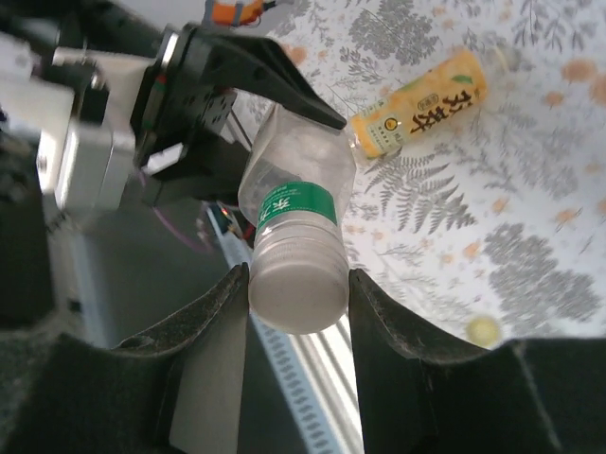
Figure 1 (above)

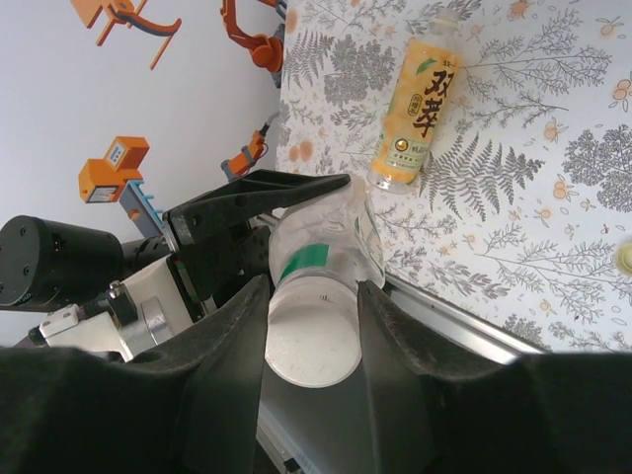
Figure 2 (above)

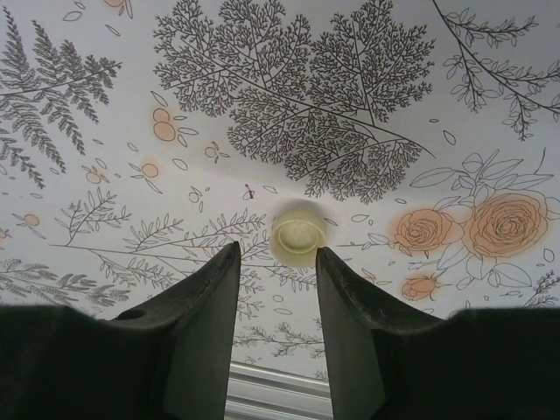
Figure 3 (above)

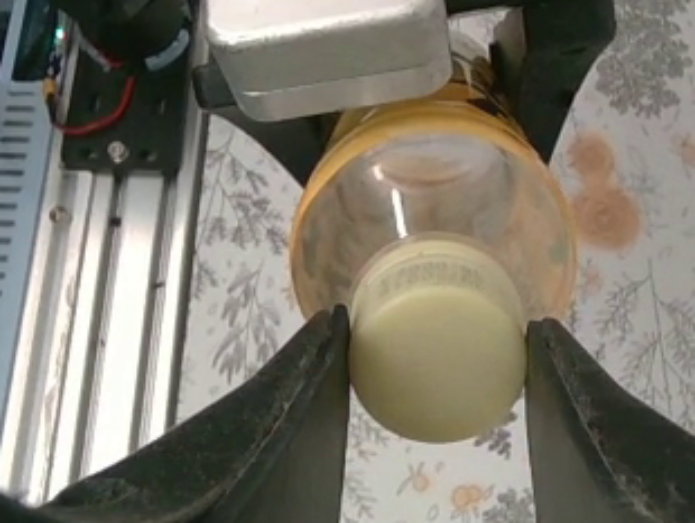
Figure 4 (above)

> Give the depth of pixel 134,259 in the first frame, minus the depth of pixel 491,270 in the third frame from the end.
0.286 m
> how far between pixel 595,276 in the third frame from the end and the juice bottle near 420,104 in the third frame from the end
~0.251 m
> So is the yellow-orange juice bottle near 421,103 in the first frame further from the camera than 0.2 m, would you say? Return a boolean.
true
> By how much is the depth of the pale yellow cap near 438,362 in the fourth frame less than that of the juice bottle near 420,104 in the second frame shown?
0.298 m
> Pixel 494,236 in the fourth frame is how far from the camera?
~0.175 m
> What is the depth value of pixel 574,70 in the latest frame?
~0.225 m
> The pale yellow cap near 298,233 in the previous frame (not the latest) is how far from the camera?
~0.188 m
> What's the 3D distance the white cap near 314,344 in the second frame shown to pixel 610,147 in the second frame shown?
~0.354 m
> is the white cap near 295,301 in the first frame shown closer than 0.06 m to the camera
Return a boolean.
false
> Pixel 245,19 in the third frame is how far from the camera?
~0.142 m
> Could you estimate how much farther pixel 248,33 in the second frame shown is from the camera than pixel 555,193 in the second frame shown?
~0.373 m
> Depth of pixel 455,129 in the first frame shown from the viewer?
~0.461 m
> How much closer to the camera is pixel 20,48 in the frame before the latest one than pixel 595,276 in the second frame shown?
0.206 m
